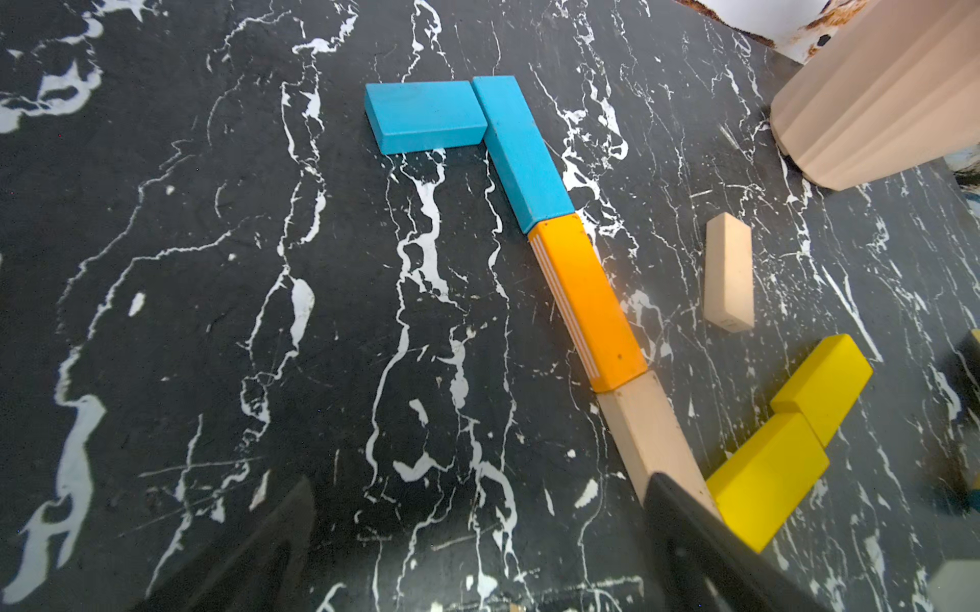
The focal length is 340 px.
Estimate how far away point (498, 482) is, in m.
0.148
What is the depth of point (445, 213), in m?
0.181
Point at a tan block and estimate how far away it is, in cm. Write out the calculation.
Position in the image: (730, 309)
Edge pixels: (729, 214), (729, 331)
Size in the image = 331 - 214 = 117 px
Physical size ≈ 7.7 cm
Depth = focal length * physical size / size in the image = 340 * 7.7 / 117 = 22.4 cm
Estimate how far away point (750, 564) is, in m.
0.065
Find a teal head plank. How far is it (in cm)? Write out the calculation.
Position in the image: (515, 143)
Edge pixels: (484, 77), (548, 219)
Size in the image = sqrt((548 - 484)^2 + (219 - 77)^2) = 156 px
Physical size ≈ 8.9 cm
Depth = focal length * physical size / size in the image = 340 * 8.9 / 156 = 19.4 cm
